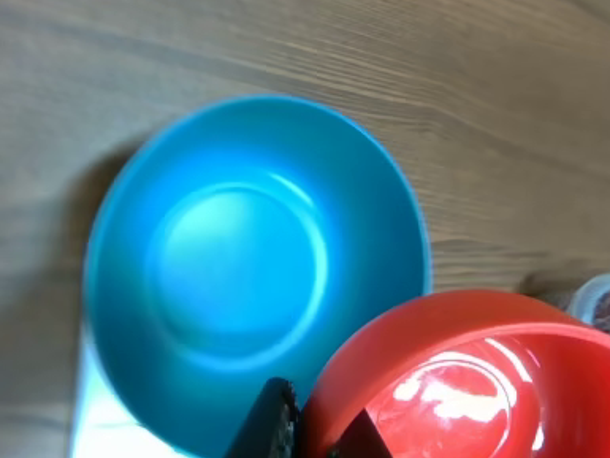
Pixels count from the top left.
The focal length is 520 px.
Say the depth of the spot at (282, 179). roughly 29 cm
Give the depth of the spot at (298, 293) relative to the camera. roughly 31 cm
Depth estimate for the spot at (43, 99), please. roughly 28 cm
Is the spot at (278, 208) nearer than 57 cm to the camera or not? yes
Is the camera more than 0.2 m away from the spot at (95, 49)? yes
